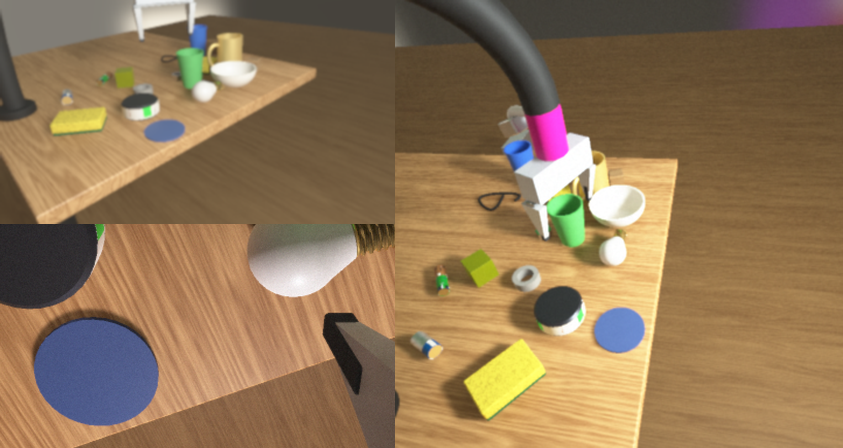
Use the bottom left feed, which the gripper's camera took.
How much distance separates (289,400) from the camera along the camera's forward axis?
4.418ft

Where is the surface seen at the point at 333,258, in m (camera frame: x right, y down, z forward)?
(0.071, -0.041, 0.261)

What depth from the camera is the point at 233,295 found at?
12.61 inches

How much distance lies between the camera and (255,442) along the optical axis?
141.2 centimetres

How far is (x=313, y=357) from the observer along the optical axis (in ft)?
1.125

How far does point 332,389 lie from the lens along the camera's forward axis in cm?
133.3

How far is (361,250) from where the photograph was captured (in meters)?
0.271

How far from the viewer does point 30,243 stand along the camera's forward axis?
266 mm

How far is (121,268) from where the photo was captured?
31.0 cm

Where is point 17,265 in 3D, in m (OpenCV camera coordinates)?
(-0.100, -0.039, 0.272)

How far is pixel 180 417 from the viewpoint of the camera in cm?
137.0

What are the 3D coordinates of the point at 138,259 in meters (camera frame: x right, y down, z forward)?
(-0.037, -0.048, 0.308)
